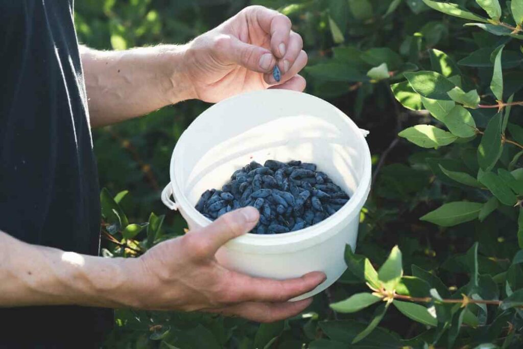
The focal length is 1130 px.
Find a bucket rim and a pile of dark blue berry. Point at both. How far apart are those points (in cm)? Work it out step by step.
Bucket rim: pixel (293, 235), depth ≈ 104.4 cm
Pile of dark blue berry: pixel (277, 195), depth ≈ 113.9 cm
Difference across the image ≈ 3.8 cm
Depth difference = 113.9 − 104.4 = 9.5 cm
Distance = √(difference across the image² + depth difference²) = √(3.8² + 9.5²) = 10.2 cm
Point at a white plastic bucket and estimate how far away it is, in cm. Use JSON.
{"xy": [281, 143], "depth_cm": 126.1}
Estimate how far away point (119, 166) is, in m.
1.699
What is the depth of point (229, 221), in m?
1.008
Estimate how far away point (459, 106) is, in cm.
103.7
